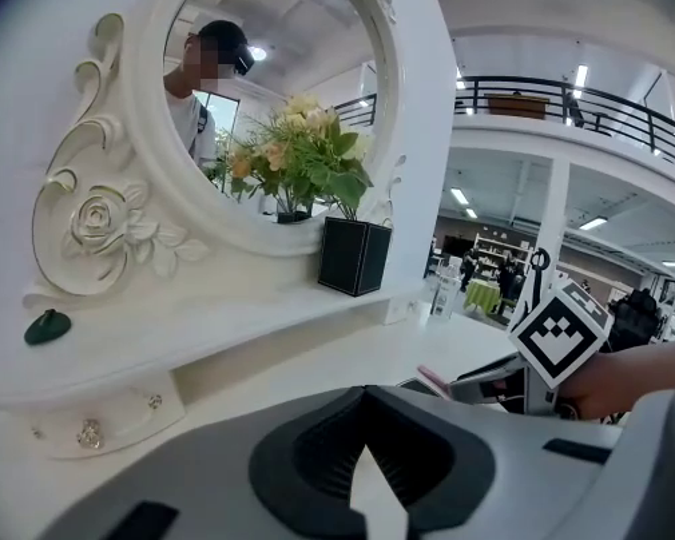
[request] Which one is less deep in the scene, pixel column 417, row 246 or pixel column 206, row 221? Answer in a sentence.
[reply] Pixel column 206, row 221 is closer to the camera.
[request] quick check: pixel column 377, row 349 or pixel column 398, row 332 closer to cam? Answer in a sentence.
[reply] Pixel column 377, row 349 is closer.
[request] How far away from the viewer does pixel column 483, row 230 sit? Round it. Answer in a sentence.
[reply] That's 150 in.
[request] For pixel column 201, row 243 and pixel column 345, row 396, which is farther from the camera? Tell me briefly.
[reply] Pixel column 201, row 243, by depth.
